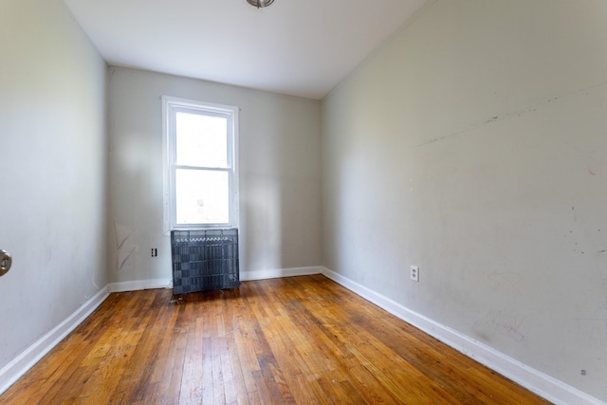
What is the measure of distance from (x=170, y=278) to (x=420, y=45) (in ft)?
11.5

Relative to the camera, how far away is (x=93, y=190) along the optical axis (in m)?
2.54

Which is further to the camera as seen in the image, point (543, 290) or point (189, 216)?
point (189, 216)

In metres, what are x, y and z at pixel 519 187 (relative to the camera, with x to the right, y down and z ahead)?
(1.20, -0.08, 1.45)

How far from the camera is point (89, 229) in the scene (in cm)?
245

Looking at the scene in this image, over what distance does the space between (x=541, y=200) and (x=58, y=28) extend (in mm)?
3364

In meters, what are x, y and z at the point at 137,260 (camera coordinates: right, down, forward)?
(-1.91, 0.67, 3.01)

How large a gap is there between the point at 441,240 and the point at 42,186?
279 centimetres

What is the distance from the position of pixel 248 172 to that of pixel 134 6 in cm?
194

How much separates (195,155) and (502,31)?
3120 millimetres

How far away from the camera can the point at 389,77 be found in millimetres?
2453

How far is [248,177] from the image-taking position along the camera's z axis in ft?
11.5

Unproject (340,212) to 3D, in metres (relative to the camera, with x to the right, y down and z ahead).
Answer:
(0.47, 0.13, 3.33)

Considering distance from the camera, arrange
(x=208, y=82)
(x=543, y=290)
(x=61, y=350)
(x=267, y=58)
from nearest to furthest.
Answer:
(x=543, y=290) < (x=61, y=350) < (x=267, y=58) < (x=208, y=82)

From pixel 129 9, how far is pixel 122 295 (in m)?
2.72

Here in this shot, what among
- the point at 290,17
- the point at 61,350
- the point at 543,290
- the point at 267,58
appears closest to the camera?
the point at 543,290

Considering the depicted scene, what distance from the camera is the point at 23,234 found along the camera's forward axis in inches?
60.9

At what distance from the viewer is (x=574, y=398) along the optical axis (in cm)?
121

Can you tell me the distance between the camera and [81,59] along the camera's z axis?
2289mm

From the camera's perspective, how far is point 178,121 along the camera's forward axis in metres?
3.23

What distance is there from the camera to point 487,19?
1587 mm

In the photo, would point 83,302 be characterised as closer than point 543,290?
No

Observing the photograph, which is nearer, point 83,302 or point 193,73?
point 83,302
